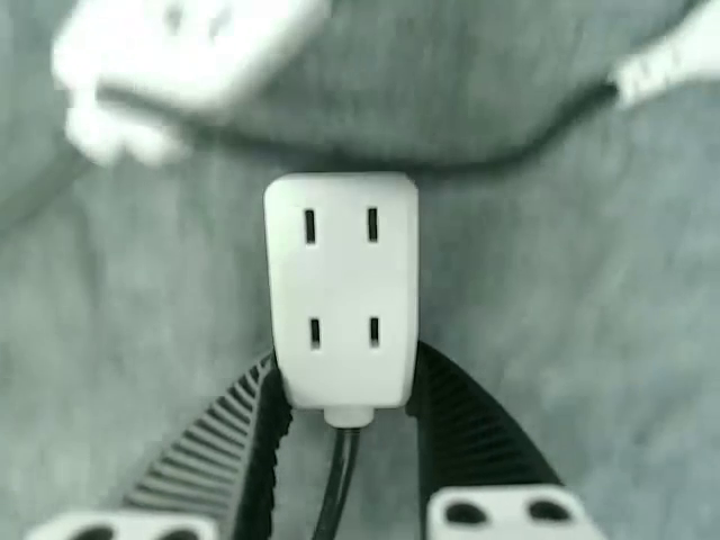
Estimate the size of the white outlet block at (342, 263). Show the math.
Real size ≈ 4.9 cm
Edges: (340, 174), (346, 409)
Apparent size = √((346 - 340)² + (409 - 174)²) = 235 px
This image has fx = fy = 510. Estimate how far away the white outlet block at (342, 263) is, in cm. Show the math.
Distance from the camera = focal length × real size / apparent size = 510 × 4.9 / 235 = 10.6 cm
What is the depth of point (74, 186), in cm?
10.8
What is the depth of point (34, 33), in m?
0.10
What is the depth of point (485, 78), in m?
0.12
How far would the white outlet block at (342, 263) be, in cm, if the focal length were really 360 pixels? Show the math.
Distance from the camera = focal length × real size / apparent size = 360 × 4.9 / 235 = 7.5 cm
